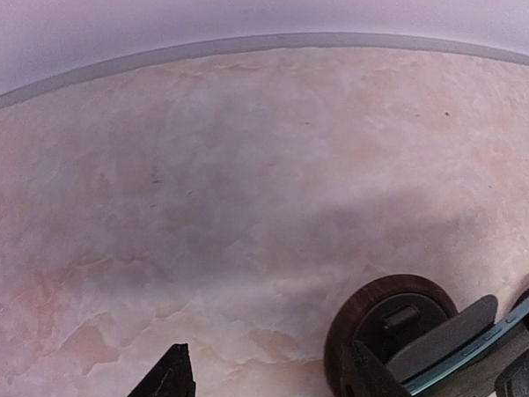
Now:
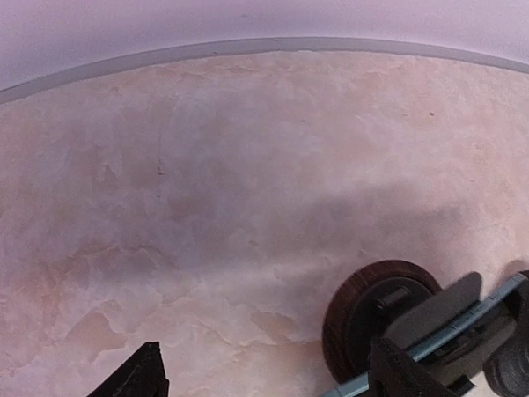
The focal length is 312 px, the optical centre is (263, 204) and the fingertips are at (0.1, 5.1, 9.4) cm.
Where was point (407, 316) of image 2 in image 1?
[416, 342]
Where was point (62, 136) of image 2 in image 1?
[58, 142]
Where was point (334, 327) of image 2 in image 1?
[336, 346]
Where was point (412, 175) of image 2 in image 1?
[425, 181]
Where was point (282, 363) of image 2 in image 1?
[281, 383]
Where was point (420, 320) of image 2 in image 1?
[429, 346]
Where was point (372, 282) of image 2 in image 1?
[379, 298]
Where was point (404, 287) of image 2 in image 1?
[413, 306]
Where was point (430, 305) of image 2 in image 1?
[441, 329]
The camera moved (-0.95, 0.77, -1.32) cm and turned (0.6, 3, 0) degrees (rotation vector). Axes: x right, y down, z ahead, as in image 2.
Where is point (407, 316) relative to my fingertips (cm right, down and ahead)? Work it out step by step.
Match in image 1: (416, 342)
Lens distortion: too large to triangulate
Depth ≈ 11.5 cm
Right of the camera ≈ 6.1 cm
Down from the camera ≈ 4.7 cm
From the fingertips = (right, down, depth) − fingertips = (6.1, 4.7, 11.5) − (0.1, 5.1, 9.4) = (6.0, -0.4, 2.1) cm
Between the fingers? no
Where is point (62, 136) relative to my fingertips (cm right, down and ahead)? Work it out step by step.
Match in image 1: (58, 142)
Lens distortion: too large to triangulate
Depth ≈ 19.4 cm
Right of the camera ≈ -14.8 cm
Down from the camera ≈ -5.0 cm
From the fingertips = (right, down, depth) − fingertips = (-14.8, -5.0, 19.4) − (0.1, 5.1, 9.4) = (-14.9, -10.1, 10.0) cm
Between the fingers? no
